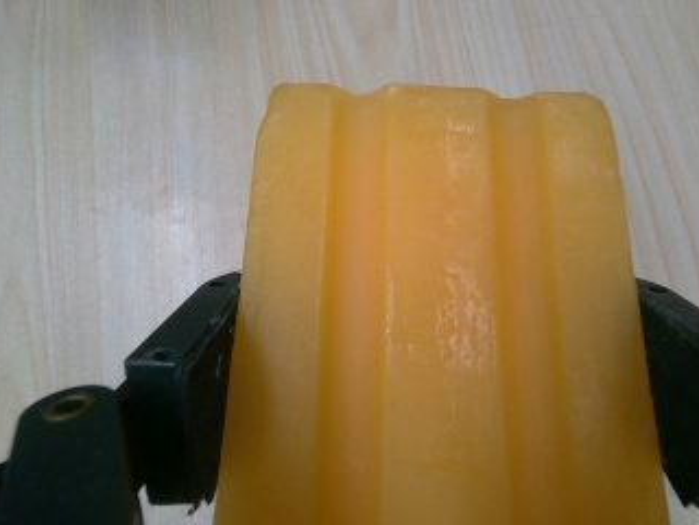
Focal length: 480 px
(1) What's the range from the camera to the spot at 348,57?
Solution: roughly 0.239m
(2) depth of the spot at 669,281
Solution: roughly 0.206m
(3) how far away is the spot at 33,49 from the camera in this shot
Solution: roughly 0.246m
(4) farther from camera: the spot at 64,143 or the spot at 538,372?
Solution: the spot at 64,143
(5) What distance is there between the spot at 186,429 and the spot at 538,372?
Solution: roughly 0.053m
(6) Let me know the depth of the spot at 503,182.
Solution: roughly 0.083m
